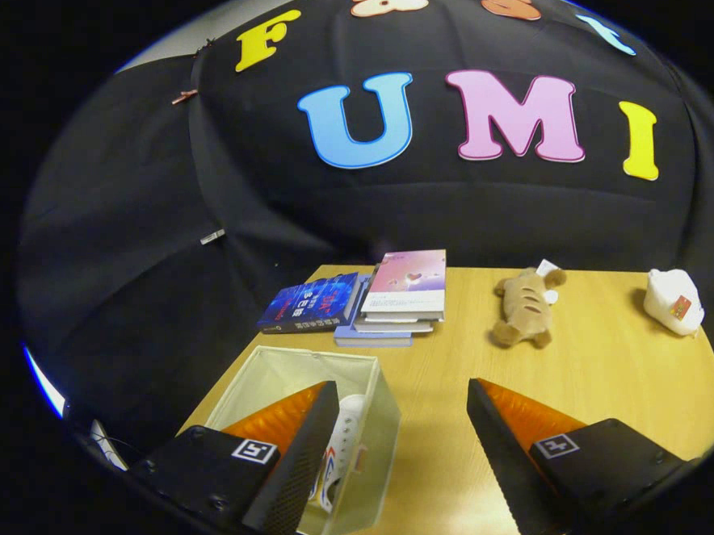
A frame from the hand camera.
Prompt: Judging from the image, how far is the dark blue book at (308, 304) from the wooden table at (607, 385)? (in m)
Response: Around 0.647 m, point to point.

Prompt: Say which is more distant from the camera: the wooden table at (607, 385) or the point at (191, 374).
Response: Looks like the point at (191, 374).

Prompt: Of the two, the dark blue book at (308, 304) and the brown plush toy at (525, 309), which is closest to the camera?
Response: The brown plush toy is nearer the lens.

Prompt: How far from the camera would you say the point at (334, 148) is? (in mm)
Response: It's 691 mm away.

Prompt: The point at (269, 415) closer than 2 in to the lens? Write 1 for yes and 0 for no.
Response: 0

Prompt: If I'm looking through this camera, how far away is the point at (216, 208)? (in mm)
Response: About 923 mm from the camera.

